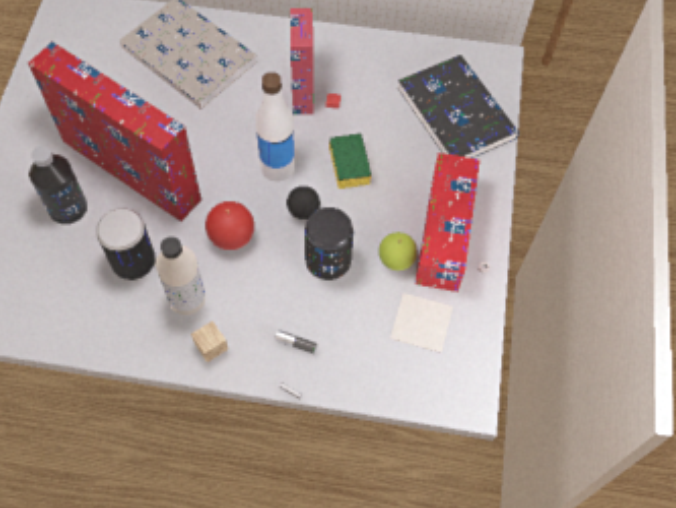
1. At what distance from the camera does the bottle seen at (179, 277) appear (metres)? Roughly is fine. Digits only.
1.2
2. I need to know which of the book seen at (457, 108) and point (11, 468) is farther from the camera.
point (11, 468)
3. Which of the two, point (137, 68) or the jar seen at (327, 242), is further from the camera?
point (137, 68)
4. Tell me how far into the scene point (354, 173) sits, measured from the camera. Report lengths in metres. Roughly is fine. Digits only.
1.4
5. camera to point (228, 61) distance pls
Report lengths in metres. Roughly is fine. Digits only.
1.6
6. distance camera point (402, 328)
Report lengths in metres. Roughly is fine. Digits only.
1.3
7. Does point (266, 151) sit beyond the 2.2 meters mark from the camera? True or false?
false
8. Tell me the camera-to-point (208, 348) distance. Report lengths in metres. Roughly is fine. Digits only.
1.3
